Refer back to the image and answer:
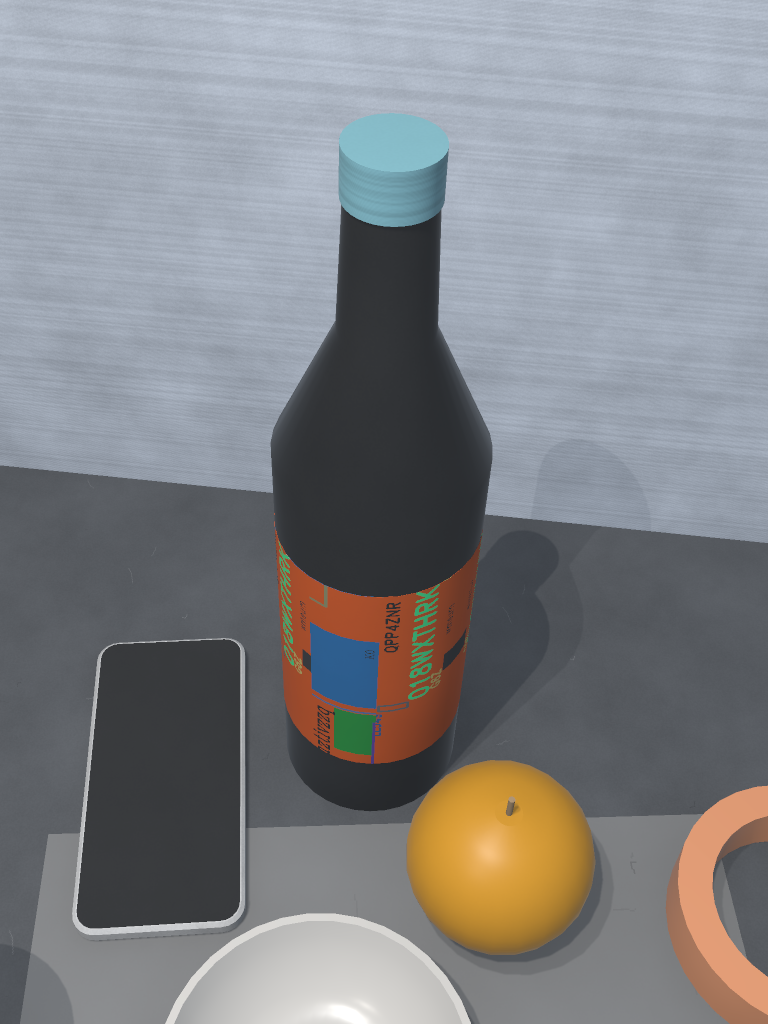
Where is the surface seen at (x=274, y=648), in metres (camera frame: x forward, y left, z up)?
(0.580, 0.053, -0.066)

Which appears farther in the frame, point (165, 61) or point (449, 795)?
point (165, 61)

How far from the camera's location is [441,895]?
448 millimetres

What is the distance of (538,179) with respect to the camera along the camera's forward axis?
0.570m

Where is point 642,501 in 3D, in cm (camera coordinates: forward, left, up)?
(72.2, -15.5, 0.6)

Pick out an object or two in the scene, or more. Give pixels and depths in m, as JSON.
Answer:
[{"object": "phone", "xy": [164, 792], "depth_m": 0.517}]

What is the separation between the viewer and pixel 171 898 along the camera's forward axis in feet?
1.592

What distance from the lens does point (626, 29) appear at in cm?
51.3

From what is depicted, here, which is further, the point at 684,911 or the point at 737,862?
the point at 737,862

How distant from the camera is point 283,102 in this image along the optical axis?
55.5 centimetres

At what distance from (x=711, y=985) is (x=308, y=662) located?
7.83 inches

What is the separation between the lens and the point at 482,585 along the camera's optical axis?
0.610 meters

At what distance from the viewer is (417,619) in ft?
1.399

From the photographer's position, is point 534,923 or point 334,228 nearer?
point 534,923

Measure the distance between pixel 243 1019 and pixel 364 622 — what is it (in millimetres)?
162

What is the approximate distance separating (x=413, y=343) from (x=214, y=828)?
0.813 ft

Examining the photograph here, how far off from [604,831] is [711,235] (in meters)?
0.286

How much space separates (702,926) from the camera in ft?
1.535
